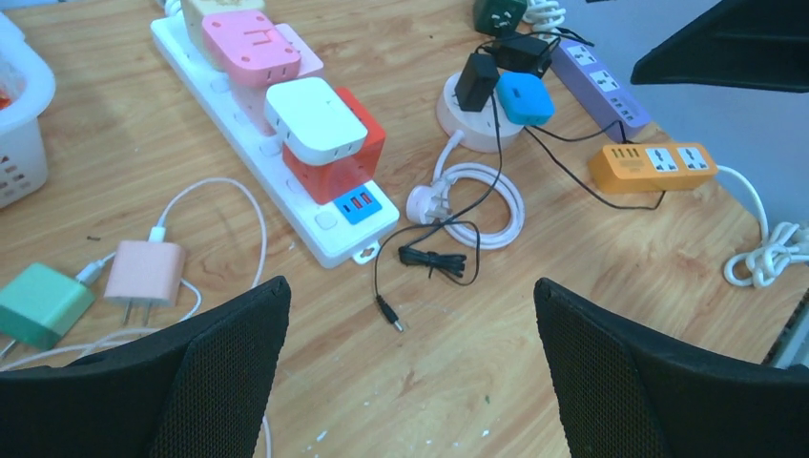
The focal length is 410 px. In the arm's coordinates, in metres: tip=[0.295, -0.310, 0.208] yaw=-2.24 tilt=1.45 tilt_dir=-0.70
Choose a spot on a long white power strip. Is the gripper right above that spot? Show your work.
Long white power strip: at (338, 240)
Going straight down, the gripper lands at: (349, 392)
Offset right in the picture ≈ -0.024 m
Offset up in the picture ≈ 0.108 m
Picture right, in the arm's axes = (cos(yaw), sin(yaw)) = (cos(-2.24), sin(-2.24)) = (-0.620, -0.784)
Picture up, in the arm's axes = (-sin(yaw), cos(yaw)) = (0.784, -0.620)
Move = offset right × picture right + offset up × picture up = -0.024 × (-0.620, -0.784) + 0.108 × (0.784, -0.620) = (0.100, -0.048) m
Target = tip + move = (0.295, -0.310) + (0.100, -0.048) = (0.395, -0.358) m
Length of the move = √(0.100² + (-0.048)²) = 0.111 m
Lined up (within 0.02 m)? 0.111 ≥ 0.02, so no
